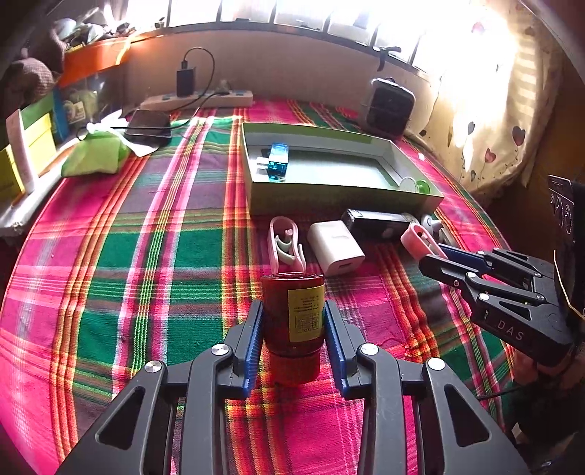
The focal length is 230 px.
Between the red bottle at pixel (294, 314) and the spot at pixel (234, 270), what's closest to the camera?
The red bottle at pixel (294, 314)
Which one is closer to the lens, the spot at pixel (172, 288) or the white charger block at pixel (336, 249), in this image?
The spot at pixel (172, 288)
Judge whether the pink clip at pixel (286, 240) lies more than 0.27 m away from the camera.
Nope
Would you say the spot at pixel (264, 72) or the spot at pixel (477, 280) is farther from the camera?
The spot at pixel (264, 72)
How far away does the spot at pixel (324, 71) sit from the point where this was shot?
0.460 m
Tell me the distance from the viewpoint to the spot at pixel (144, 98).
0.417 m
Give the depth of the spot at pixel (282, 94) relative to the camera.
0.502 m
Estimate the distance that separates the red bottle at pixel (294, 314) and the spot at pixel (144, 98).
0.681 m
